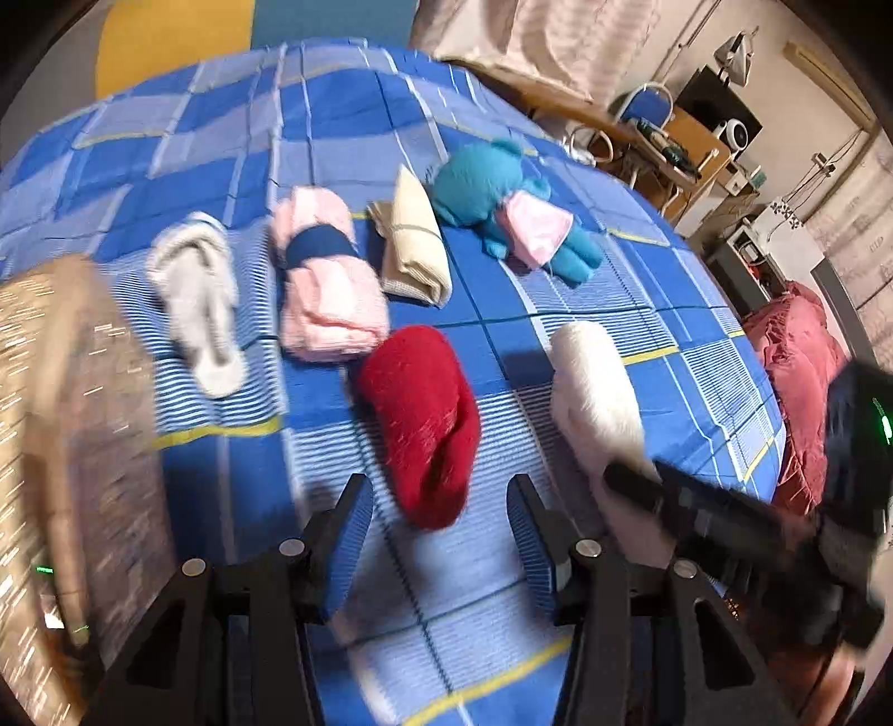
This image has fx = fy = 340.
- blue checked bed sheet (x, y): <586, 302>
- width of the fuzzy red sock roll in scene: 4.6cm
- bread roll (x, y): not in the image
